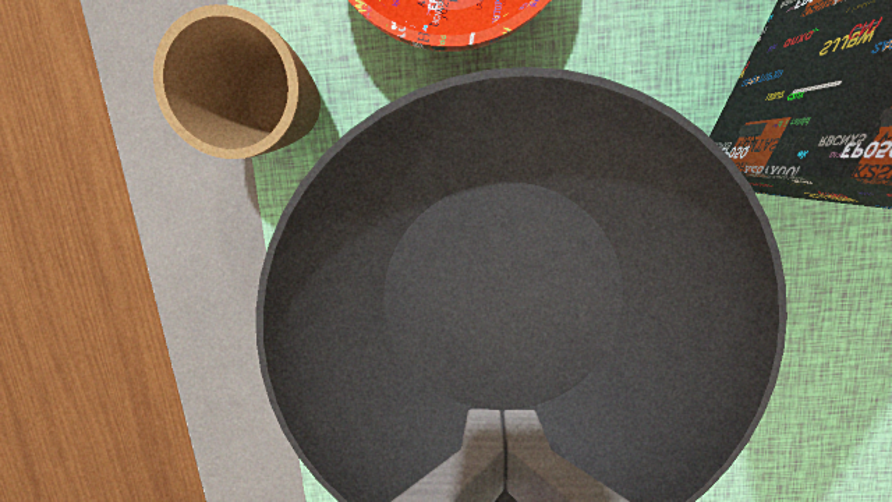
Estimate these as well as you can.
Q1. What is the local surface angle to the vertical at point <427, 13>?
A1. Approx. 54°

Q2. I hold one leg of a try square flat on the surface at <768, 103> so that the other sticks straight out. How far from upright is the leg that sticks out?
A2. Approx. 90°

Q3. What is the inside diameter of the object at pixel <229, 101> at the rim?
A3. Approx. 4.9 cm

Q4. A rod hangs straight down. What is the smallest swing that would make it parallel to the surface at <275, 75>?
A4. Approx. 89°

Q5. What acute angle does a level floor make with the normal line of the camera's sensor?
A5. Approx. 78°

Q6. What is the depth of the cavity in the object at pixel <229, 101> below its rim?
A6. Approx. 5.4 cm

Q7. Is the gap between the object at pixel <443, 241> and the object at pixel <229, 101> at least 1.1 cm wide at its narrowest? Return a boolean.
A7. True

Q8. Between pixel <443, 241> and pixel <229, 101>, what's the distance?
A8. Approx. 12.4 cm

